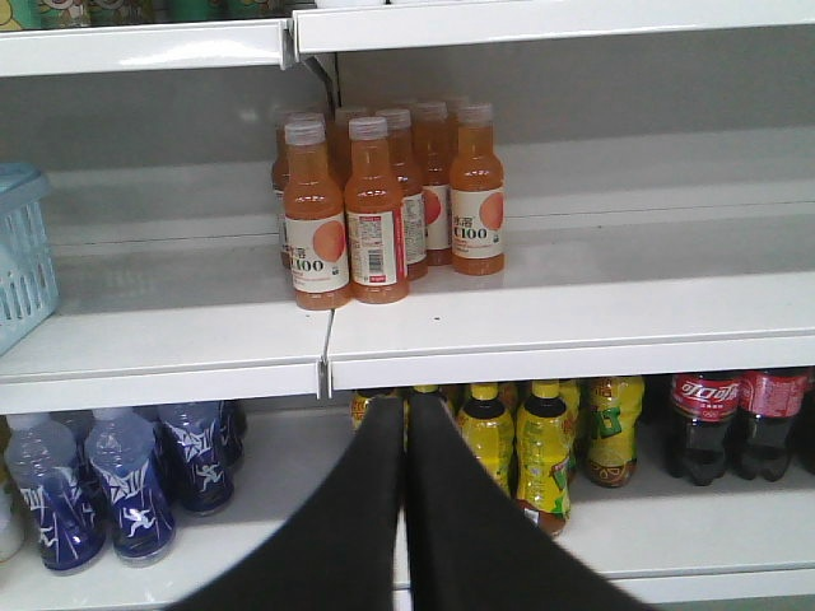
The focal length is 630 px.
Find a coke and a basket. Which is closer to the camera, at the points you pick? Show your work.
Coke: pixel (703, 397), depth ≈ 77.9 cm
Basket: pixel (29, 295), depth ≈ 67.0 cm
Depths: 67.0 < 77.9
Answer: basket
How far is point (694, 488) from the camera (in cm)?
82.8
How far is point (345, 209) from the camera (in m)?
0.682
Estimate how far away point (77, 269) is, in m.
0.853
